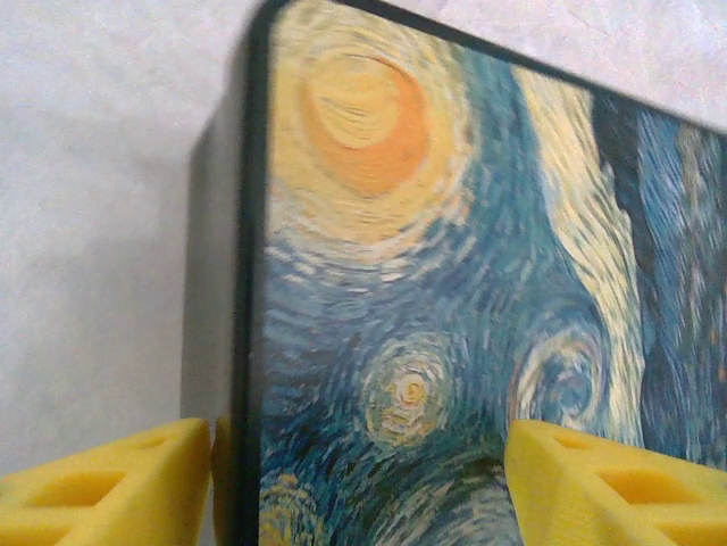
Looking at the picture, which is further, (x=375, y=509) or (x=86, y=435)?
(x=86, y=435)

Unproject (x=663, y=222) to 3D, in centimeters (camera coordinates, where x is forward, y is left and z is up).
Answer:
(12.4, -8.6, 1.5)

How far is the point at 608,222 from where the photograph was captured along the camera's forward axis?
113mm

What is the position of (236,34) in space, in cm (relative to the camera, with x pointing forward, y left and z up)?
(15.1, 4.1, 8.2)

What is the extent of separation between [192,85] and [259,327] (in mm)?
109

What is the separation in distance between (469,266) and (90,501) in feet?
0.263

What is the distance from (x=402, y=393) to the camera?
81 millimetres

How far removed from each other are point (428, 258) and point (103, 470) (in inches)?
2.63

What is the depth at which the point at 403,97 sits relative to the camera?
0.291 ft

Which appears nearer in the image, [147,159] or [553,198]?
[553,198]

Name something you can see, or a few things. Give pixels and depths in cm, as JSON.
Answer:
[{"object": "pale desk", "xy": [103, 171], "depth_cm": 13.3}]

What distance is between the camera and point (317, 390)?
0.238 feet

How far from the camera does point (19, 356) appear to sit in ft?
0.405

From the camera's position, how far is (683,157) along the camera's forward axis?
0.129m

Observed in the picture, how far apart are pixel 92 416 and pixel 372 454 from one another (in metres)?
0.098

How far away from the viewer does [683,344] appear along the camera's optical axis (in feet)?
0.415

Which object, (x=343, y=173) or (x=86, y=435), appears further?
(x=86, y=435)

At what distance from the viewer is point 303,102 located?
7.9 centimetres
